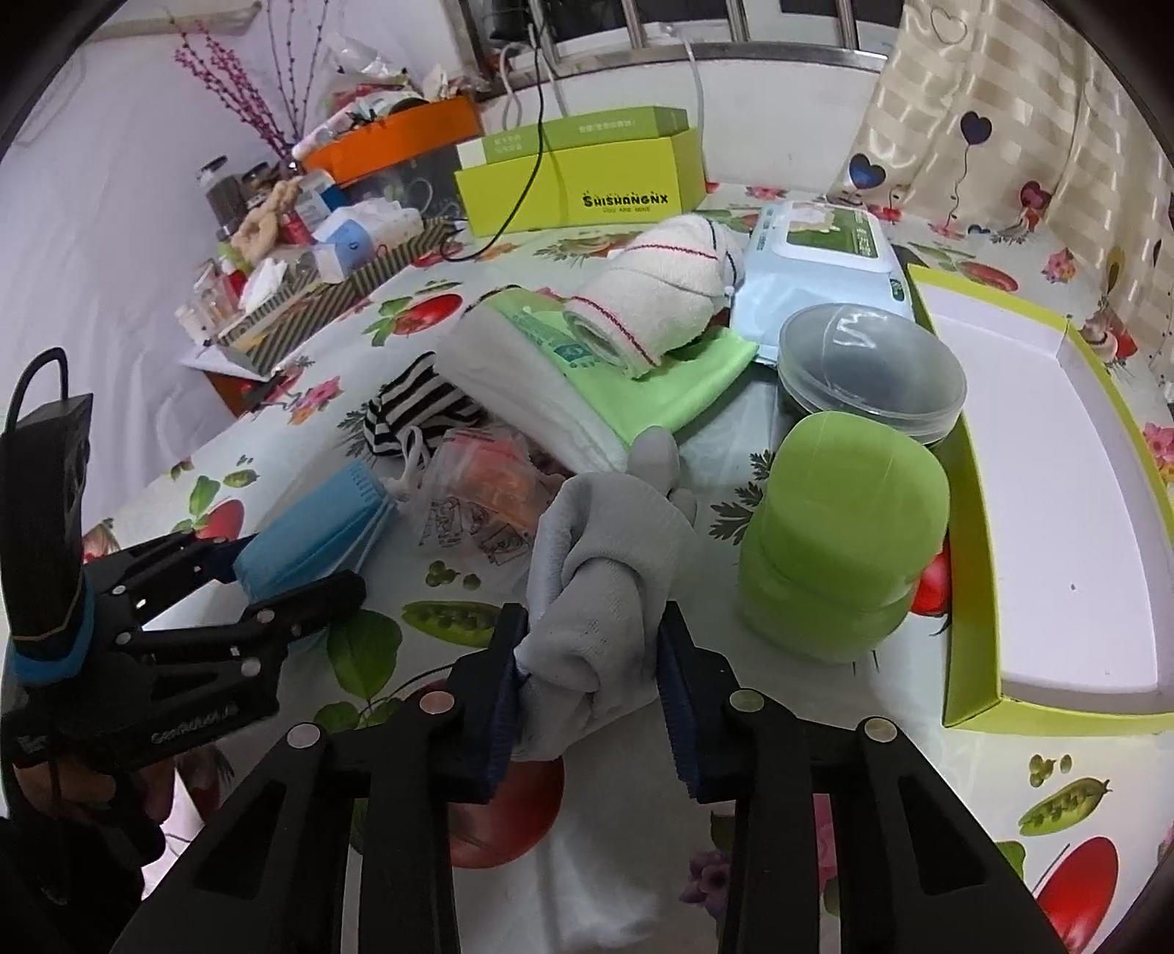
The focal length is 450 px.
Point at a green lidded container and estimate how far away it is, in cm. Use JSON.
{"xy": [844, 536], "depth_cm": 8.7}
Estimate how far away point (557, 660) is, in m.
0.094
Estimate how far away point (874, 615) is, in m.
0.091
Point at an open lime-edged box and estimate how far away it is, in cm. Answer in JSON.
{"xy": [969, 588], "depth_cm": 10.7}
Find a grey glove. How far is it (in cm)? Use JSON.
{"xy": [610, 558], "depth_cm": 10.8}
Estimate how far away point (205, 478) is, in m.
0.280
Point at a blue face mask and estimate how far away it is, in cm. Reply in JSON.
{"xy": [323, 536], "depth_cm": 16.3}
